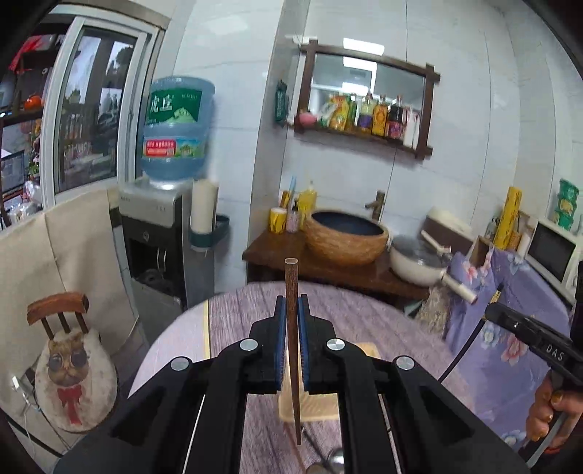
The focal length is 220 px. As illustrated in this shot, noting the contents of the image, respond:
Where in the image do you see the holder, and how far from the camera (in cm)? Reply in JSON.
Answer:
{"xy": [321, 412], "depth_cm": 30.4}

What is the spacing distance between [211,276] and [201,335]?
0.592 m

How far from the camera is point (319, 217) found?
1.056 metres

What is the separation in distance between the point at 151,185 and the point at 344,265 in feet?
2.707

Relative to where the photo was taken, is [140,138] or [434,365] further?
[140,138]

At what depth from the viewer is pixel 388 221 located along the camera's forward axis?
3.829 ft

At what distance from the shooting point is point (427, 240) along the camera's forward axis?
0.823m

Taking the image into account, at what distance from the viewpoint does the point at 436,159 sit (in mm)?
977

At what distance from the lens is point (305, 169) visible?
45.99 inches

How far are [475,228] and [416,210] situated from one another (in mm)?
457

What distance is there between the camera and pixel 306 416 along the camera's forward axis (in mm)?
311

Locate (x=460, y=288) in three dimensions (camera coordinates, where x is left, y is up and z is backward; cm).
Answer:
(-62.9, -16.4, -65.0)

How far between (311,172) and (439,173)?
2.403ft

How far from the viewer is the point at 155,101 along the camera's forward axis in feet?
1.752

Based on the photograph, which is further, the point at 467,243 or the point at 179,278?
the point at 467,243

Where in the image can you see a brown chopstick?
(292,292)

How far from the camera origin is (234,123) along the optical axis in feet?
2.509

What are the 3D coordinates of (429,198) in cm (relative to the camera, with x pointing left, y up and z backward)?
(-77.0, 26.1, -106.4)

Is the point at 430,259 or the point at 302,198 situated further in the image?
the point at 302,198
